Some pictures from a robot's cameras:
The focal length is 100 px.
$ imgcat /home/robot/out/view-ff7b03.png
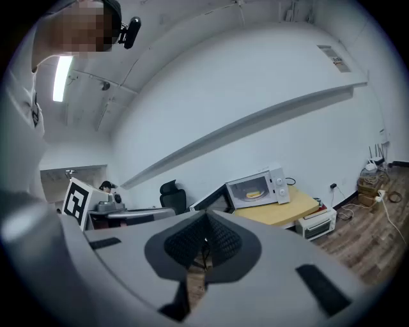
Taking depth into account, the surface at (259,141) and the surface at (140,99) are two thousand two hundred seventy-one millimetres apart.
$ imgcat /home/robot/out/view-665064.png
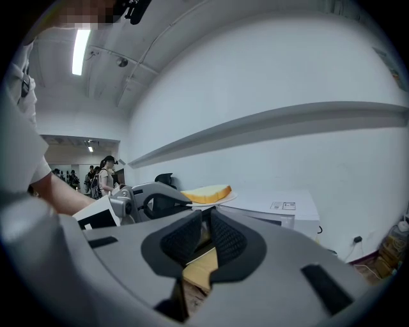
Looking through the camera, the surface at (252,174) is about seven hundred sixteen millimetres away.
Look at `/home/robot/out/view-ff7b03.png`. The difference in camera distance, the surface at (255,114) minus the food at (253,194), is one hundred fifty-six millimetres.
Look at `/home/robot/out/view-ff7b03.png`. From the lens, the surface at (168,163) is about one thousand four hundred sixty-eight millimetres away.
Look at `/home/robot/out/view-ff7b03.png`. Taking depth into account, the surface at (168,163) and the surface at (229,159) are nine hundred thirty-seven millimetres apart.
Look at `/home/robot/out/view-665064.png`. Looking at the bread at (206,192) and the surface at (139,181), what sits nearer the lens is the bread at (206,192).
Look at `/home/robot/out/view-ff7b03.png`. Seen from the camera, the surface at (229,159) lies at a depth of one thousand one hundred twelve millimetres.
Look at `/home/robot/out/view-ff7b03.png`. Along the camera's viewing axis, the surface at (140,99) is one thousand five hundred thirty-three millimetres out.
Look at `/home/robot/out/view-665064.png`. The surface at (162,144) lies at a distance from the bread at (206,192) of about one thousand one hundred sixteen millimetres.
